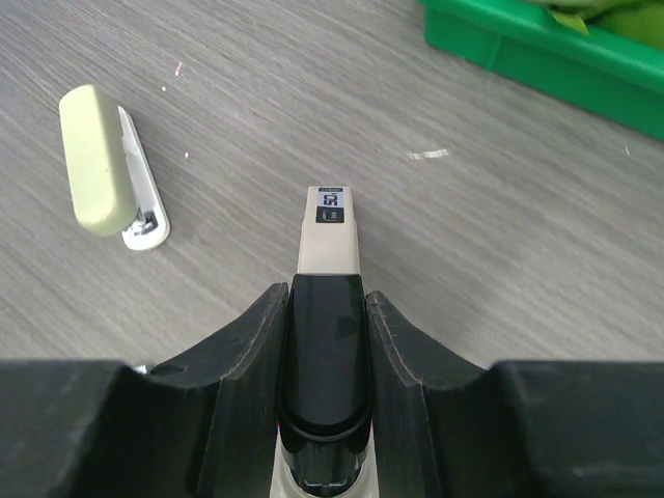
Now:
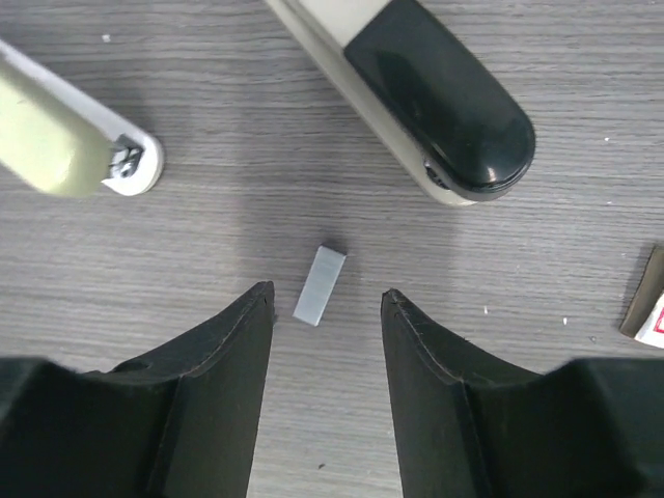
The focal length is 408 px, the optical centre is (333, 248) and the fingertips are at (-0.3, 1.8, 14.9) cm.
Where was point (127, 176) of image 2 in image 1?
[136, 236]
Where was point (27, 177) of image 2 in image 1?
[75, 210]
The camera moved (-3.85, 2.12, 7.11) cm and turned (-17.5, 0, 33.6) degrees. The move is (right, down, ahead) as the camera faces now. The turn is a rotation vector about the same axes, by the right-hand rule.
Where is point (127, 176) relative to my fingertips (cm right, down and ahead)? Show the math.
Match in image 1: (136, 236)
Lens distortion: small
Corrected for the turn = (136, 236) rotated by (17.5, 0, -33.6) degrees = (124, 230)
Disparity in y = 230 - 176 = 54 px
Pixels from centre = 230 - 248 = -18 px
Depth = (focal length * move down - pixels from centre * move ahead) / disparity = (408 * 2.12 - (-18) * 7.11) / 54 = (864.96 - (-127.98)) / 54 = 992.94 / 54 = 18.4 cm
Right of the camera = (x - centre x) * depth / focal length = (127 - 333) * 18.4 / 408 = -9.3 cm
Down from the camera = (y - centre y) * depth / focal length = (176 - 248) * 18.4 / 408 = -3.2 cm
Offset = (right, down, depth) - fingertips = (-9.3, -3.2, 18.4) - (-0.3, 1.8, 14.9) = (-9.0, -5.0, 3.5) cm
Would closing now pinch that exact spot? no
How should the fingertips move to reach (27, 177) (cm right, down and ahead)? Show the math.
Match in image 1: (75, 210)
Lens distortion: small
Corrected for the turn = (75, 210) rotated by (17.5, 0, -33.6) degrees = (57, 243)
Disparity in y = 243 - 177 = 66 px
Pixels from centre = 243 - 248 = -5 px
Depth = (focal length * move down - pixels from centre * move ahead) / disparity = (408 * 2.12 - (-5) * 7.11) / 66 = (864.96 - (-35.55)) / 66 = 900.51 / 66 = 13.6 cm
Right of the camera = (x - centre x) * depth / focal length = (27 - 333) * 13.6 / 408 = -10.2 cm
Down from the camera = (y - centre y) * depth / focal length = (177 - 248) * 13.6 / 408 = -2.4 cm
Offset = (right, down, depth) - fingertips = (-10.2, -2.4, 13.6) - (-0.3, 1.8, 14.9) = (-9.9, -4.2, -1.3) cm
Would closing now pinch that exact spot? no
